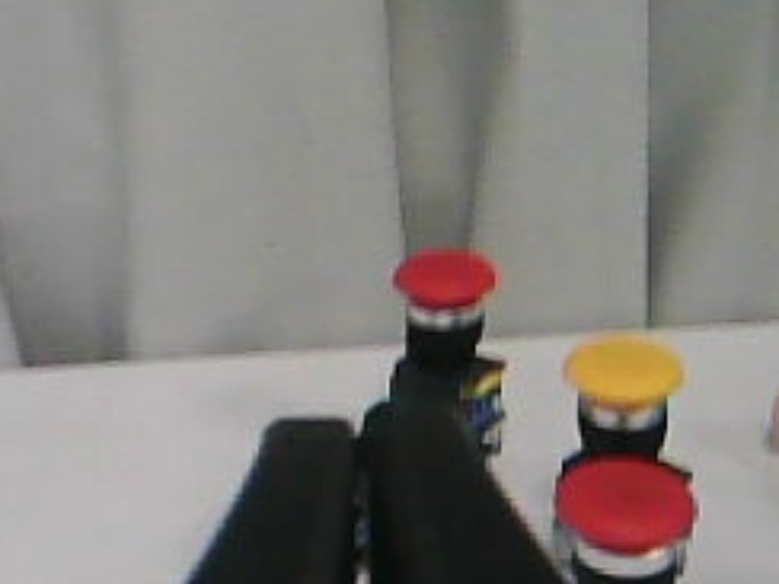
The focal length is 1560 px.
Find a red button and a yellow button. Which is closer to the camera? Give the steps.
Red button: at (624, 502), depth: about 41.8 cm
Yellow button: at (624, 368), depth: about 48.6 cm
Depths: 41.8 < 48.6
Closer to the camera: red button
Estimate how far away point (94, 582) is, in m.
0.52
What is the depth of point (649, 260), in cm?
69.5
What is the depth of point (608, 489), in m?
0.42
